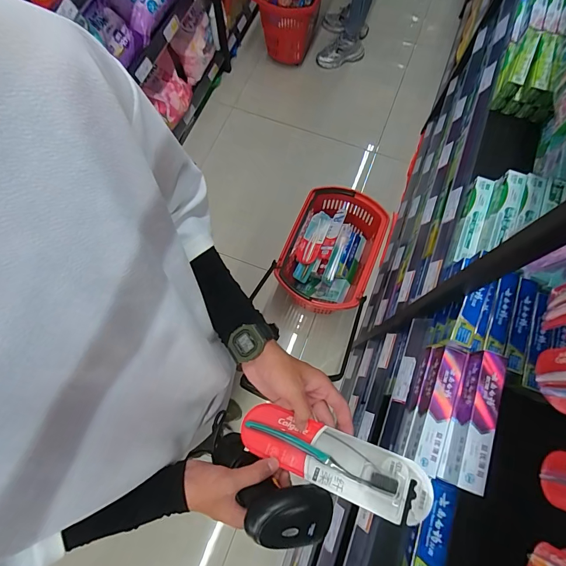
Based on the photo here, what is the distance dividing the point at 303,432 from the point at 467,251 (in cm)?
53.4

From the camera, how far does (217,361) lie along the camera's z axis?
0.45 m

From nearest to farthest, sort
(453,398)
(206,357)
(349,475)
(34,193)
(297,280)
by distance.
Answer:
1. (34,193)
2. (349,475)
3. (206,357)
4. (453,398)
5. (297,280)

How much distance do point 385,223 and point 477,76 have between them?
53.7 centimetres

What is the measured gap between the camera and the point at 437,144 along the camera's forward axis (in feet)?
4.58

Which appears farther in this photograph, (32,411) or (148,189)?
(148,189)

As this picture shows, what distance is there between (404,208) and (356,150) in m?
0.41

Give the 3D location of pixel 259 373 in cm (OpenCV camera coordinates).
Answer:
(-2.9, 11.0, 42.3)

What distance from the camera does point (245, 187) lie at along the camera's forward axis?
6.684 ft

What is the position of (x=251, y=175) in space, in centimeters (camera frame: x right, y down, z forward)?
(-18.3, -61.5, 200.2)

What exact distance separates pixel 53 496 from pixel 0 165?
0.25 metres

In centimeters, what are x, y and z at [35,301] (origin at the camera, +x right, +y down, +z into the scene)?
(-14.6, 1.1, 20.5)

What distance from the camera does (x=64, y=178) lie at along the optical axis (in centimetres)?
21.6

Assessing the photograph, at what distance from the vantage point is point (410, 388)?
68.4cm

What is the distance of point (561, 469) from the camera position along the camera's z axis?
1.350ft

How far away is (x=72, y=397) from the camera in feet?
0.83

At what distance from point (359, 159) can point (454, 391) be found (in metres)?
1.41

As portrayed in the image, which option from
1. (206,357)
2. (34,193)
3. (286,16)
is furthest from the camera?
(286,16)

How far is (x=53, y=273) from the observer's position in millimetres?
213

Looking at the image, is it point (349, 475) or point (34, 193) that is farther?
point (349, 475)

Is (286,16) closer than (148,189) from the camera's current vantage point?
No

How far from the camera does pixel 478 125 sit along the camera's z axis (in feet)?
3.19

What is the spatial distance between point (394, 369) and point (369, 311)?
0.59 meters
